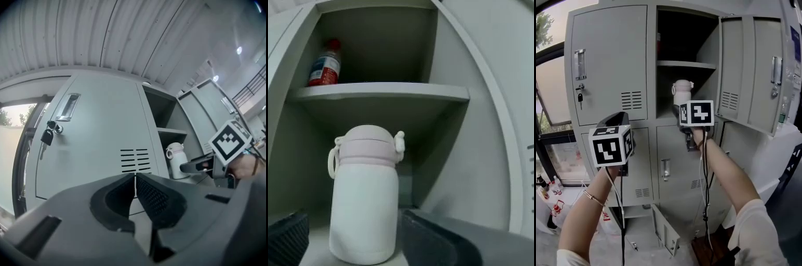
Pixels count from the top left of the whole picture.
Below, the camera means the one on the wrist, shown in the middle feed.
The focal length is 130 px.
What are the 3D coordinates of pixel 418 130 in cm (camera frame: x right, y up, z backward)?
(4.2, 0.5, -34.1)

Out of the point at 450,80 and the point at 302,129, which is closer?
the point at 302,129

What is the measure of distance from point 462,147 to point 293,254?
0.24 meters

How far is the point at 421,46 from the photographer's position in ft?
1.15

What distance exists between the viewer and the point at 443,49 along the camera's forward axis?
0.26 m

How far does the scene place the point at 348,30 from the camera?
0.28 metres

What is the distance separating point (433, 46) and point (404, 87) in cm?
20.5

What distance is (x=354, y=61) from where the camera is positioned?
378 millimetres

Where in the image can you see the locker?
(462,153)

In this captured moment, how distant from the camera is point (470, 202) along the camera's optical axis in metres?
0.18

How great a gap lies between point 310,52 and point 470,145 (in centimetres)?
35.8

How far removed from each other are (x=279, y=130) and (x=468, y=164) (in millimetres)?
289

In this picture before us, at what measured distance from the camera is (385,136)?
0.444 feet

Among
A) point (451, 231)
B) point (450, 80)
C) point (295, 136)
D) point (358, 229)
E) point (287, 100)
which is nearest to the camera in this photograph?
point (451, 231)

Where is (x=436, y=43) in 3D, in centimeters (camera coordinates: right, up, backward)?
(9.1, 19.9, -29.1)

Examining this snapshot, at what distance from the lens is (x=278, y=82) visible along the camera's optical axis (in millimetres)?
113

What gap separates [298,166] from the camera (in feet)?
0.62

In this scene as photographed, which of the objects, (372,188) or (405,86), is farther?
(405,86)

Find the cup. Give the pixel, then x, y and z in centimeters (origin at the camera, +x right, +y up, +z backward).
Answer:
(365,188), at (-2.9, -5.0, -10.9)
